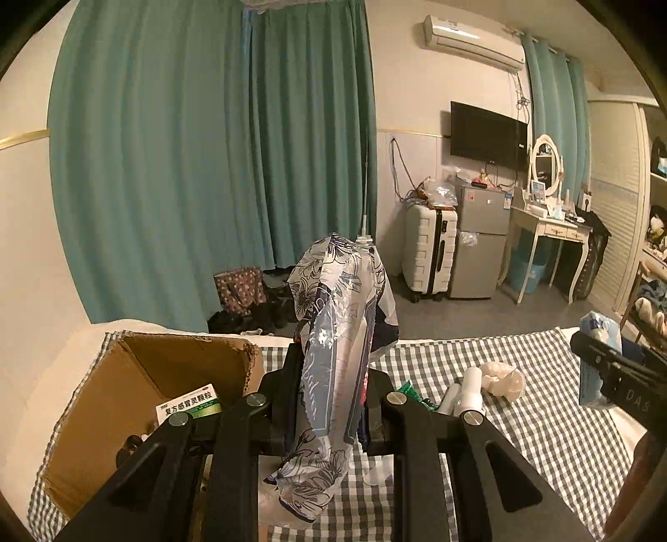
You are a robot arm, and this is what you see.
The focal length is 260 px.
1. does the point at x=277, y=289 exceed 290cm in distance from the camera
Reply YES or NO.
NO
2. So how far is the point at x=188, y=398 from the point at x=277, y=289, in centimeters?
approx 150.5cm
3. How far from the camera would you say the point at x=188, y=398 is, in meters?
Somewhere near 0.266m.
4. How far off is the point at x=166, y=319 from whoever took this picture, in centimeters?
Roughly 91.1cm.
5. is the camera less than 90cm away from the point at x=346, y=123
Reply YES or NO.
NO
